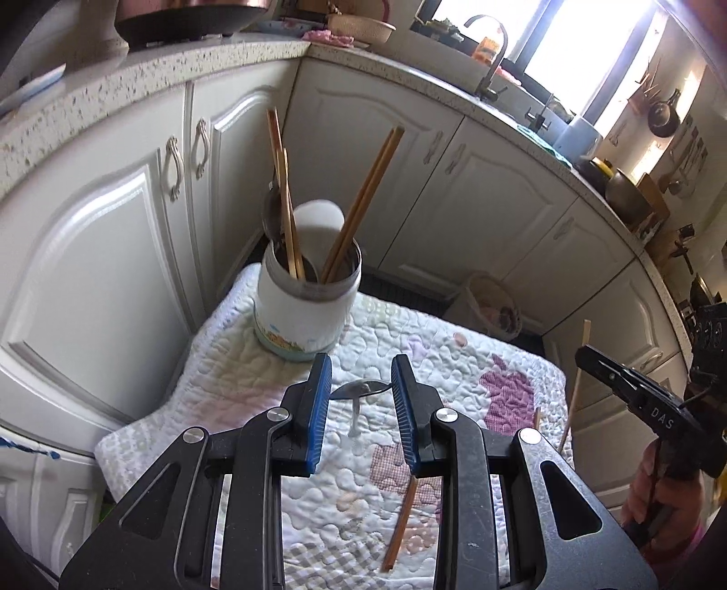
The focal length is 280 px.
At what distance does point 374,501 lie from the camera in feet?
0.77

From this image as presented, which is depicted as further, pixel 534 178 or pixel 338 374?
pixel 534 178

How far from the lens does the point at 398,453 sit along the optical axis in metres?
0.27

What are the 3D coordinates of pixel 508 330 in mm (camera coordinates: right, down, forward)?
(536, 121, 903)

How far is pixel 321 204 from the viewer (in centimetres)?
23.9

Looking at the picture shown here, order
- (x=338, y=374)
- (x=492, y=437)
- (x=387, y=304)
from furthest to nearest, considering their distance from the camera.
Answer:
(x=387, y=304) > (x=338, y=374) > (x=492, y=437)

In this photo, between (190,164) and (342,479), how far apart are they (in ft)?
1.59

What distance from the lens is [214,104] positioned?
1.062 feet

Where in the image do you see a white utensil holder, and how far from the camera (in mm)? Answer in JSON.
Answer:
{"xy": [309, 298], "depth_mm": 225}

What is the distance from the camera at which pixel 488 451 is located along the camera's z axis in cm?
6.3

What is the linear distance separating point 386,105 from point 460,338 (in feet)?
1.98

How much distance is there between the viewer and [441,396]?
0.34m

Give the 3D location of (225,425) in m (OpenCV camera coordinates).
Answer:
(-0.133, 0.127, 0.233)

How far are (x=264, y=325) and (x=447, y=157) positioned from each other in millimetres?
683

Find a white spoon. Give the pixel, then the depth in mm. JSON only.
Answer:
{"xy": [321, 226], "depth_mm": 252}

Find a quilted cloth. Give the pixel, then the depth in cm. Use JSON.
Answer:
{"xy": [454, 364], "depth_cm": 36.9}

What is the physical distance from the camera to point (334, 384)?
30.2 cm

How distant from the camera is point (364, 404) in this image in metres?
0.30

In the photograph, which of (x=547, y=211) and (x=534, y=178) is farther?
(x=547, y=211)

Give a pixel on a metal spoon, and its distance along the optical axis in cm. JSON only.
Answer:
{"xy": [272, 212], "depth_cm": 21.2}

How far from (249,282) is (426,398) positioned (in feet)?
1.00
